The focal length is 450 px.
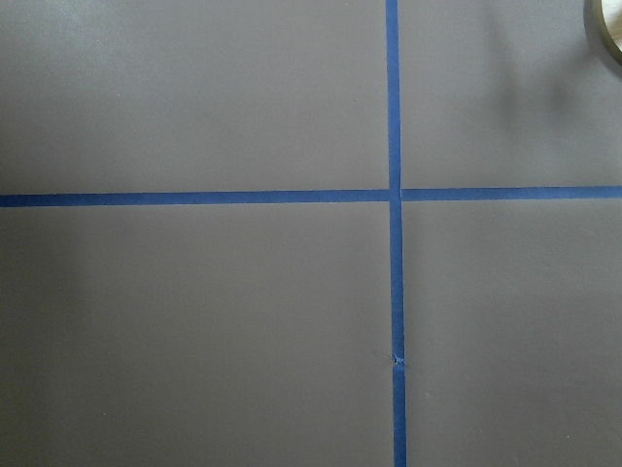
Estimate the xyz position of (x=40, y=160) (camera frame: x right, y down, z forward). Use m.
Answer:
(-0.224, -0.063, 0.372)

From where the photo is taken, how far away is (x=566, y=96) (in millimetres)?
367

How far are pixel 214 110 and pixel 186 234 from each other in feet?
0.34

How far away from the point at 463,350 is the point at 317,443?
5.41 inches

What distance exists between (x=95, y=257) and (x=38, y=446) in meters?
0.16

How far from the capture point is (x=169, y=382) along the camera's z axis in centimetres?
36.3

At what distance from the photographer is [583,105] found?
36.7 cm

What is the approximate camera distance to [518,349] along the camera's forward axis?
1.180 feet

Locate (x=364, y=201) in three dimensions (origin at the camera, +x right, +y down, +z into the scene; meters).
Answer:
(0.043, -0.028, 0.367)

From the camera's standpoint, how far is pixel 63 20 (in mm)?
377

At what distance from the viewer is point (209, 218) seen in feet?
1.21

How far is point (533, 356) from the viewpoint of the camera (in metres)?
0.36

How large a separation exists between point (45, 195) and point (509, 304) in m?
0.39

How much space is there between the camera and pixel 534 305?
0.36m

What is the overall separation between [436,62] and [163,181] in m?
0.24

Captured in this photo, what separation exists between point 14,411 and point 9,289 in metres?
0.10

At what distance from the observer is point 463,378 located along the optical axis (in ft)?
1.18

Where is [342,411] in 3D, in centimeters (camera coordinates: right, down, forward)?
(2.5, 13.9, 36.0)
